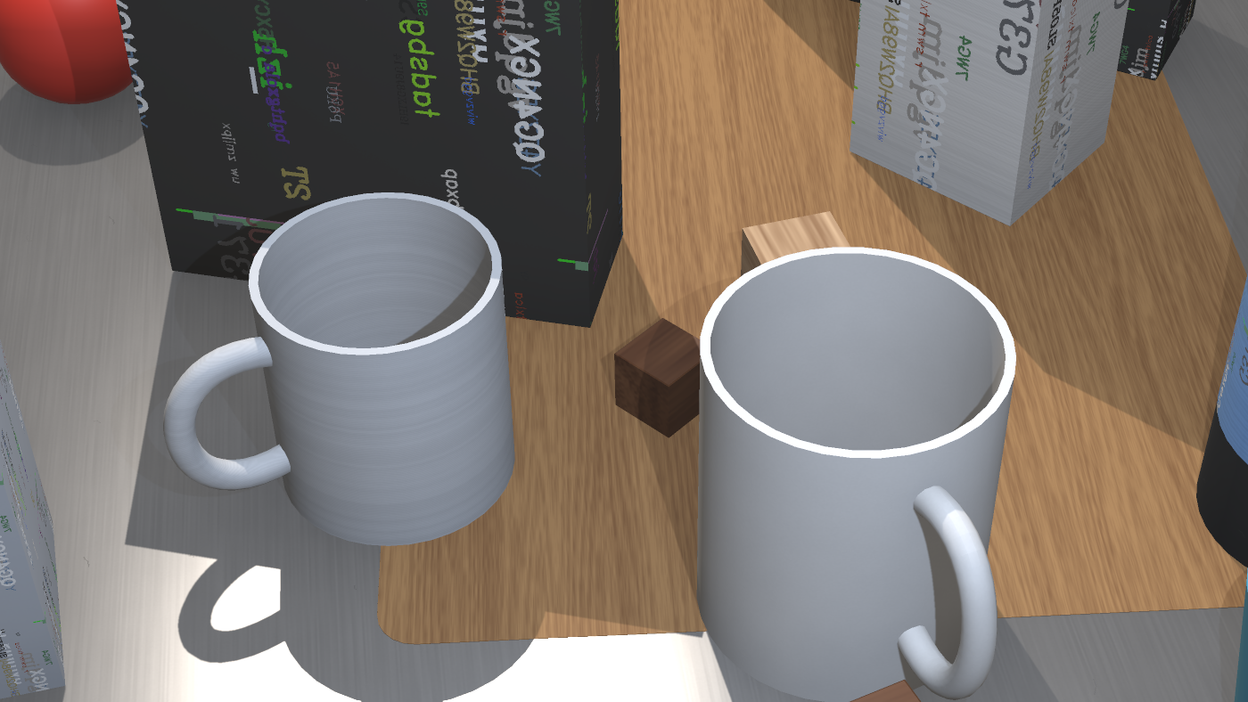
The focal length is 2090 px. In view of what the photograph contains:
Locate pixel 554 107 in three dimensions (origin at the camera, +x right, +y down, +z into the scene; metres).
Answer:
(-0.023, -0.082, 0.703)

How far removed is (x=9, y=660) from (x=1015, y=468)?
1.093 ft

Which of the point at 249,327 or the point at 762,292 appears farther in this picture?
the point at 249,327

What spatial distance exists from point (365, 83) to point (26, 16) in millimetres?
197

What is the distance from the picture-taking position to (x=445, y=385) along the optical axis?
0.65 m

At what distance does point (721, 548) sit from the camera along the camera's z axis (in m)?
0.62

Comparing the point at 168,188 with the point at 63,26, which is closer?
the point at 168,188

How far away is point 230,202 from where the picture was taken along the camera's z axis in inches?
30.11

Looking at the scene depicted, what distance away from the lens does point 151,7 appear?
2.338 ft

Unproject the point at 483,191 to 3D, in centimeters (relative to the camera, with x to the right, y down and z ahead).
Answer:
(-4.9, -5.6, 73.5)

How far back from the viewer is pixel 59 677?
64.4cm

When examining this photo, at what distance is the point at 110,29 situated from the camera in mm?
841

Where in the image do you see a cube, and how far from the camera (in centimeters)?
(660, 377), 71.1 centimeters

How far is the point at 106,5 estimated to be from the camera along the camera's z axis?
84.0 cm

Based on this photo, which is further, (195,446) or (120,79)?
(120,79)

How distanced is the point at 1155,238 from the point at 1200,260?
2.0 centimetres

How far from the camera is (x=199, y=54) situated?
722 mm

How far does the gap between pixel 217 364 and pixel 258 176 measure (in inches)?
4.94
